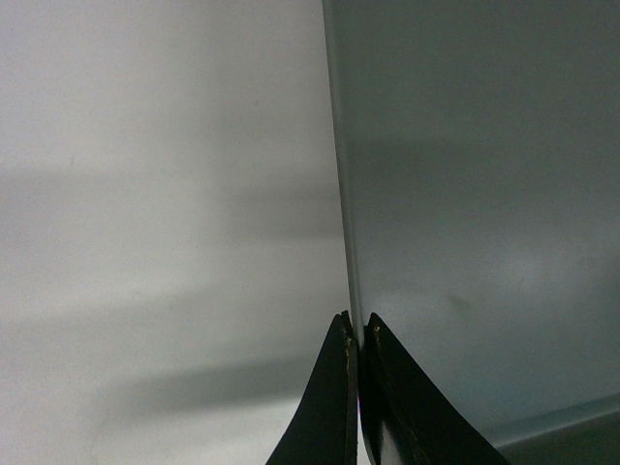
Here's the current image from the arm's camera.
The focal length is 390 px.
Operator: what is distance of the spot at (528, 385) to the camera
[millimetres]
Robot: Approximately 124 mm.
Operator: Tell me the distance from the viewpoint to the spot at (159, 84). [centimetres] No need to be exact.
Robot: Approximately 16 cm.
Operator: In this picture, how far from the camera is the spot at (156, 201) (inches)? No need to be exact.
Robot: Approximately 6 in.
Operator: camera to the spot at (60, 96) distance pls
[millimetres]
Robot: Approximately 151 mm.
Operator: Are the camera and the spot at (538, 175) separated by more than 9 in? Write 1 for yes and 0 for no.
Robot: 0
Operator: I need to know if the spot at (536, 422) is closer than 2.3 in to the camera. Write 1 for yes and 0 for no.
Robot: 0
